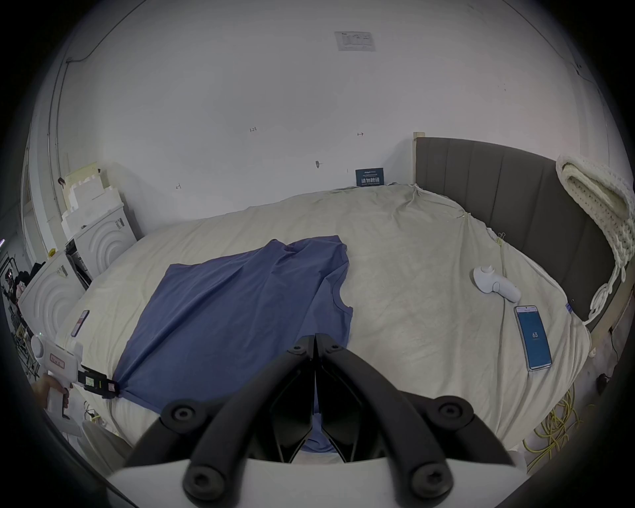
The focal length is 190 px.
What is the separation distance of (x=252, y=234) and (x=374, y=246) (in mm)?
453

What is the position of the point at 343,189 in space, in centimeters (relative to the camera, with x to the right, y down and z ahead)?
(14.4, -36.6, 101.7)

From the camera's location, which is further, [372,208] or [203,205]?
[203,205]

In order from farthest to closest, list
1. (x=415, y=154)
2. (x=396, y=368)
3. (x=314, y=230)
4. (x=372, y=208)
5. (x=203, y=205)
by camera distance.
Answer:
(x=203, y=205), (x=415, y=154), (x=372, y=208), (x=314, y=230), (x=396, y=368)

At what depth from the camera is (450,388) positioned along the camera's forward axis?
0.184 metres

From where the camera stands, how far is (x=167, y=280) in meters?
0.487

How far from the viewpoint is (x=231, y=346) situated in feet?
1.005

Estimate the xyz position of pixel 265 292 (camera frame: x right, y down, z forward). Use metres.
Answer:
(-0.113, 0.082, 0.389)

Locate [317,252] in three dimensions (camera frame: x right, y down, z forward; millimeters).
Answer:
(-1, -5, 473)

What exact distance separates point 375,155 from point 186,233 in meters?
1.192

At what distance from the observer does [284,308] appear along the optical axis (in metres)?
0.360

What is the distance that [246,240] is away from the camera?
662 millimetres

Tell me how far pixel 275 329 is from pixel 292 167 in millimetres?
971

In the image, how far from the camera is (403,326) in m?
0.296

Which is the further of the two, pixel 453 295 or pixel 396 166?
pixel 396 166

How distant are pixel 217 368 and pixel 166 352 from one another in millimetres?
149

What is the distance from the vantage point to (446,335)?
257mm

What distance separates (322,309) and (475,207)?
647 millimetres

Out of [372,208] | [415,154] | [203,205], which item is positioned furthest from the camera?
[203,205]

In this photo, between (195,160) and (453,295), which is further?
(195,160)

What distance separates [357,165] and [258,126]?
0.632m

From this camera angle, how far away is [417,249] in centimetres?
46.3

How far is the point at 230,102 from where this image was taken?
2.580 ft
